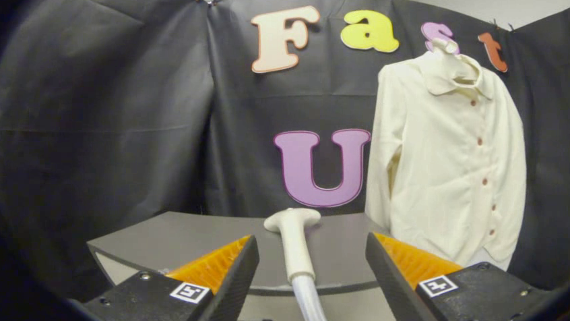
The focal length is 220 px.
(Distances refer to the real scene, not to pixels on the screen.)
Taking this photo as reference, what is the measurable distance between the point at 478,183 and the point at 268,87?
0.677m

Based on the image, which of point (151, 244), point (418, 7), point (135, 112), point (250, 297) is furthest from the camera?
point (418, 7)

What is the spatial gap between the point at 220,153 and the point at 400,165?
1.724 feet

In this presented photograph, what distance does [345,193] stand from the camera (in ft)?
2.332

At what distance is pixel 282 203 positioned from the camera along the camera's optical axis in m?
0.754

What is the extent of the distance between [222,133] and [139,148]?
282 mm

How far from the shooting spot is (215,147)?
0.668 metres

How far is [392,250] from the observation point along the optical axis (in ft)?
0.369

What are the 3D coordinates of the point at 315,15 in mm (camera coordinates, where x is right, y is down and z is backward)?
(96, -624, -655)

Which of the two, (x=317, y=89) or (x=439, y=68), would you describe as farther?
(x=317, y=89)

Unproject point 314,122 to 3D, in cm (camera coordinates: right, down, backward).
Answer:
(9.4, -14.1, -70.0)

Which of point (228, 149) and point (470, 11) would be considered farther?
point (470, 11)

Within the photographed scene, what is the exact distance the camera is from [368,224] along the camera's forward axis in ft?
1.341

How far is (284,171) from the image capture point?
0.743 m

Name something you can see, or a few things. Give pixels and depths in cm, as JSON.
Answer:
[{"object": "steamer", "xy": [297, 243], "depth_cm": 26.8}, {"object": "cream shirt", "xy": [451, 162], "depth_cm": 33.1}, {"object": "counter", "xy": [174, 240], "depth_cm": 33.9}]

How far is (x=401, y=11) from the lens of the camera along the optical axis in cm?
65.9

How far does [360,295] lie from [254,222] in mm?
302

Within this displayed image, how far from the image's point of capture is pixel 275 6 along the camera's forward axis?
684 mm
